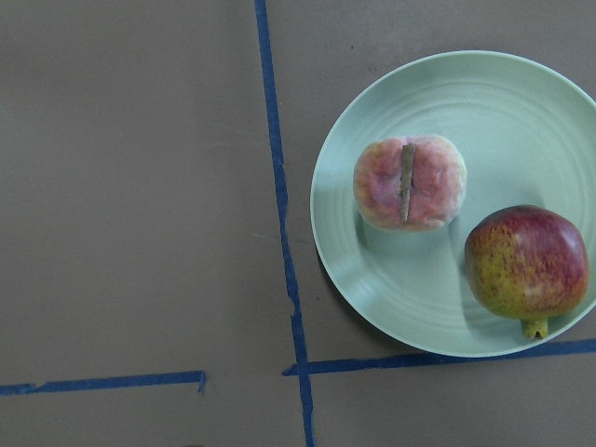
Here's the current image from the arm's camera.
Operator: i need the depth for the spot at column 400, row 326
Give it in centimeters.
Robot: Roughly 33.0 centimeters.
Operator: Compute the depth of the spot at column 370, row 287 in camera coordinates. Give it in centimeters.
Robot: About 34.5 centimeters from the camera.
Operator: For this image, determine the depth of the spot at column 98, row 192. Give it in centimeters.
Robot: 41.9 centimeters, roughly.
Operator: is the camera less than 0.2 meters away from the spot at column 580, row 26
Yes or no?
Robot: no
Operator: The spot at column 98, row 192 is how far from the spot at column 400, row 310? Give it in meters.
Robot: Looks like 0.303 meters.
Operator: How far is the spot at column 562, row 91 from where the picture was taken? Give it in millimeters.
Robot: It's about 312 millimeters away.
